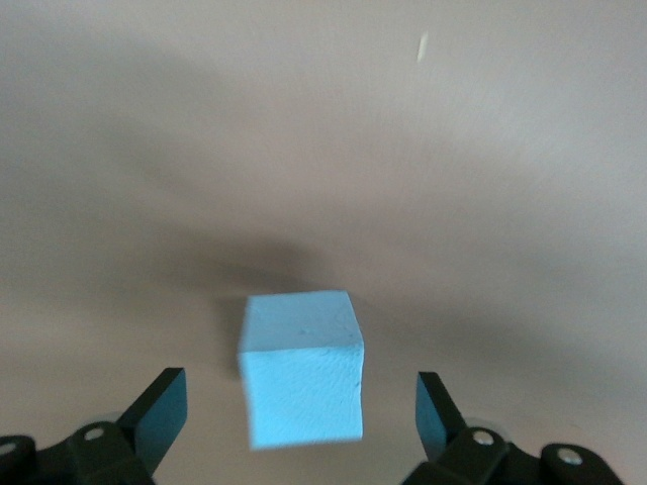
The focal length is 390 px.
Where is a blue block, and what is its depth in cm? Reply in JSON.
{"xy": [302, 369], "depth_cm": 15.4}
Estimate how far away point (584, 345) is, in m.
0.256
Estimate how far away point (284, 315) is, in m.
0.174
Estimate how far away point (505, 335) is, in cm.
24.8
